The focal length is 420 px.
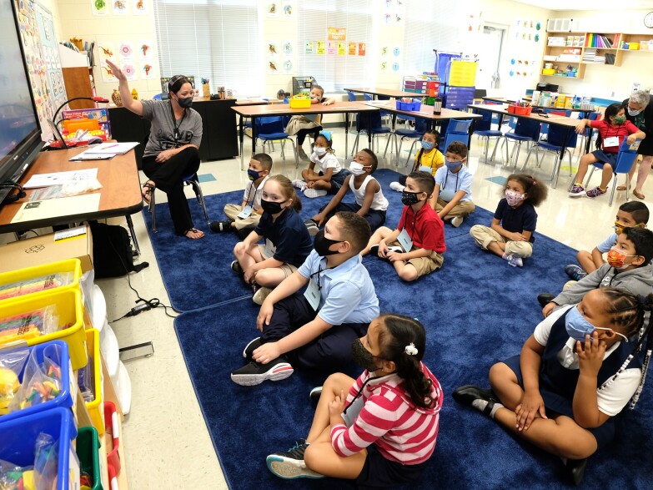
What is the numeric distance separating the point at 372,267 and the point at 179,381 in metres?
1.61

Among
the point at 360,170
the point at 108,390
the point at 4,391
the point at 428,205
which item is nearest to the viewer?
the point at 4,391

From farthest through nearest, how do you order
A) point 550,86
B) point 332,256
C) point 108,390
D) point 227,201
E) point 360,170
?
1. point 550,86
2. point 227,201
3. point 360,170
4. point 332,256
5. point 108,390

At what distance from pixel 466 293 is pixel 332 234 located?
1.37 m

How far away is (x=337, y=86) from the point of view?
8.49 metres

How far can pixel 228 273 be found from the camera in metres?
3.00

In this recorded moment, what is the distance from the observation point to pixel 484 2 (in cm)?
927

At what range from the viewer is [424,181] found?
9.30 ft

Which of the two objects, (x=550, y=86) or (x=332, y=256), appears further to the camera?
(x=550, y=86)

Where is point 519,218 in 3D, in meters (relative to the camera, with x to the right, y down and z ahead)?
(1.55, -0.21, 3.31)

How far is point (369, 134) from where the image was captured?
5.94 m

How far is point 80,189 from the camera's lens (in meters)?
2.10

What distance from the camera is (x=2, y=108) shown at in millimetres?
2098

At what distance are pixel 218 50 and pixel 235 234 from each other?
4.80m

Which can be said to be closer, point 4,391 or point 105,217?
point 4,391

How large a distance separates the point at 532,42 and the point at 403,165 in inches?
279

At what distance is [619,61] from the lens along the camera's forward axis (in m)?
9.10

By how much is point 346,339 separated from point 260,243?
1.53 metres

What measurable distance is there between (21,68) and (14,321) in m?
2.09

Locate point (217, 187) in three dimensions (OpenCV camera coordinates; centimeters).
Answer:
(-125, -66, 485)

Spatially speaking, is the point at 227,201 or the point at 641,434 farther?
the point at 227,201

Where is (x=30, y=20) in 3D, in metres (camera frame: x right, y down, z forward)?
(-2.30, -1.75, 3.34)

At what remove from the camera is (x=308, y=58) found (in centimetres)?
791
